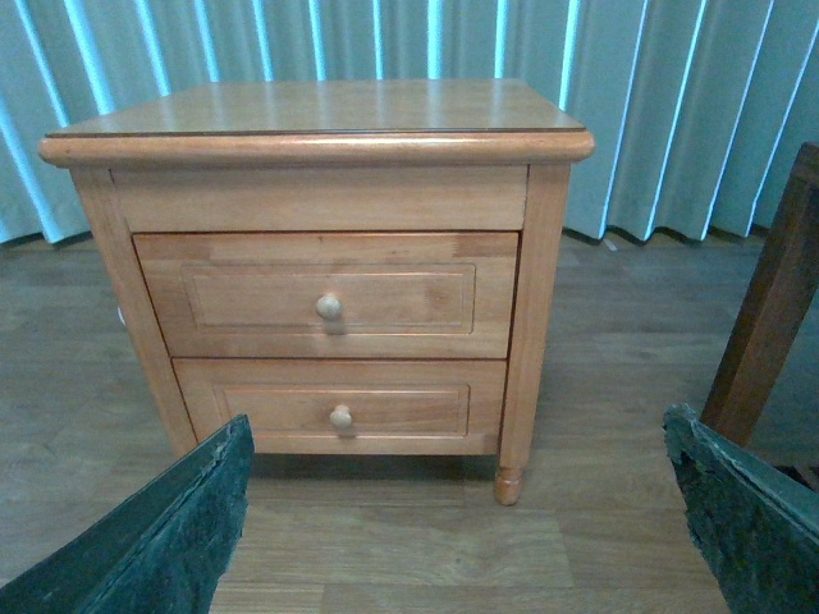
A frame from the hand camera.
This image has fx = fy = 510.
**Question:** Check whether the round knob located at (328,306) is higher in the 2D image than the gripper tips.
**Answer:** yes

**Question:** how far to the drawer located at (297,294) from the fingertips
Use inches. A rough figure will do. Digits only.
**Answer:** 17

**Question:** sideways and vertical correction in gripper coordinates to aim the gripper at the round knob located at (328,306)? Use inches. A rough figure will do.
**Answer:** 4 to the left and 7 down

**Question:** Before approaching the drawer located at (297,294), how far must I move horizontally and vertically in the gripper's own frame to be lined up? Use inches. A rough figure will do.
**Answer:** 5 to the left and 7 down

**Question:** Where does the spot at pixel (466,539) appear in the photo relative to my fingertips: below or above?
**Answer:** below

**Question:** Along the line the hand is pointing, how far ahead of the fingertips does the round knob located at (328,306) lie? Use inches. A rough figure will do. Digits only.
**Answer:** 14

